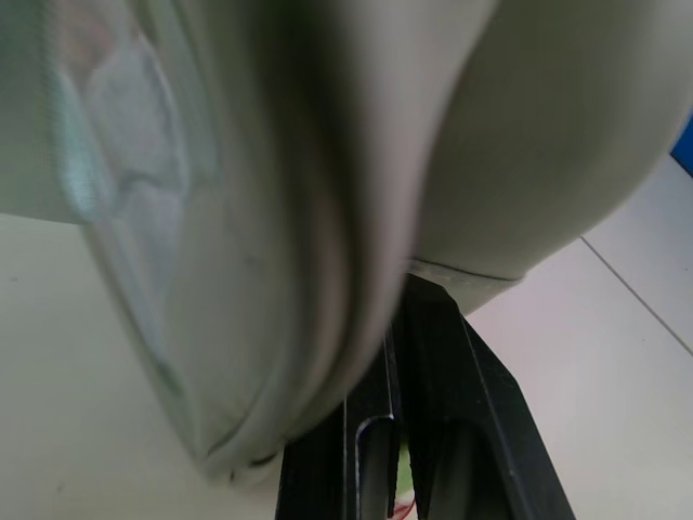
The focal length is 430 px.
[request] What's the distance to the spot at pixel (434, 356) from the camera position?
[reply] 64 mm
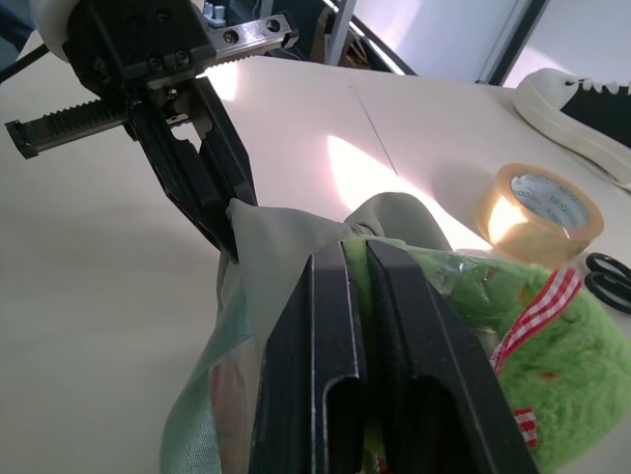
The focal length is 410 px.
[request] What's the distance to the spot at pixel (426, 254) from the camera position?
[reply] 100 mm
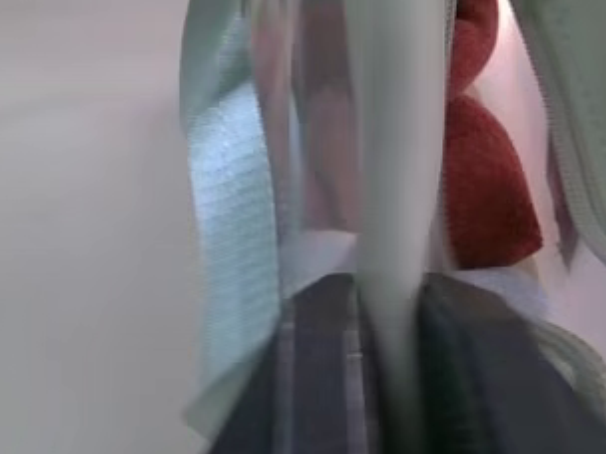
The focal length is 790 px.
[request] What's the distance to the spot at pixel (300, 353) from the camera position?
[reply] 71 mm
